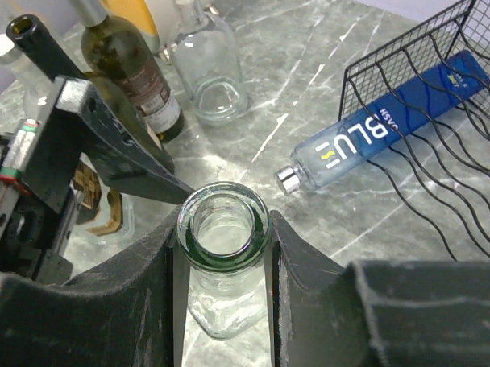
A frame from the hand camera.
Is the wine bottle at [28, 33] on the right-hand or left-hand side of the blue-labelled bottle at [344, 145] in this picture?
left
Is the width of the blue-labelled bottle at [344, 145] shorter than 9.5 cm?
yes
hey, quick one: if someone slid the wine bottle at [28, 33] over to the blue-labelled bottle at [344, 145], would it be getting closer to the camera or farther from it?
farther
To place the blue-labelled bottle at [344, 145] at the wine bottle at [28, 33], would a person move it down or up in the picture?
up
